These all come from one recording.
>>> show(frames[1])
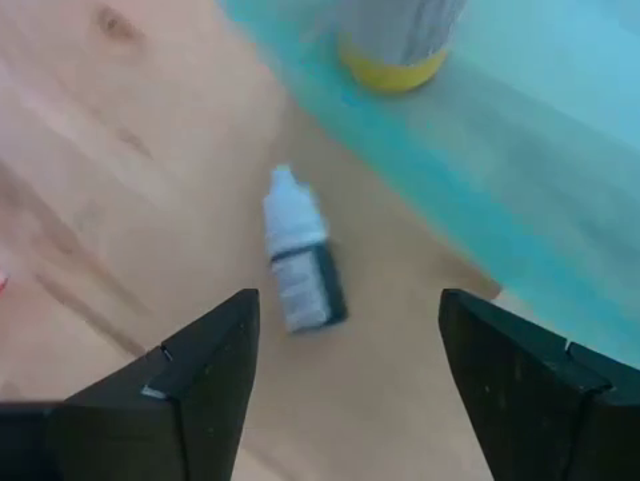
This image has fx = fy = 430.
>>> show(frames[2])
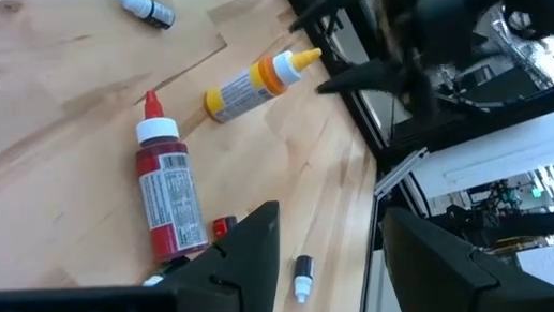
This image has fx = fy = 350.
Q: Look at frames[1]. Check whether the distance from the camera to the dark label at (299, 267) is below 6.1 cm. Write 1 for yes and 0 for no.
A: 0
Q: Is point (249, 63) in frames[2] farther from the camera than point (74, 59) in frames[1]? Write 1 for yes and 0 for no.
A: 1
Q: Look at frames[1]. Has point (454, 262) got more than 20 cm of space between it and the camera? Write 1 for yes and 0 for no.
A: 0
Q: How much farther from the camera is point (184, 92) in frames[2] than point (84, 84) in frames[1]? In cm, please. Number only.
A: 16.3
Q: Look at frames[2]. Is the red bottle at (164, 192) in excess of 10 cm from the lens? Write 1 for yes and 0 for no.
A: 1
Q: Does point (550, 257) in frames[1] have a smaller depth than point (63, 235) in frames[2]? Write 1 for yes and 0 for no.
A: 1
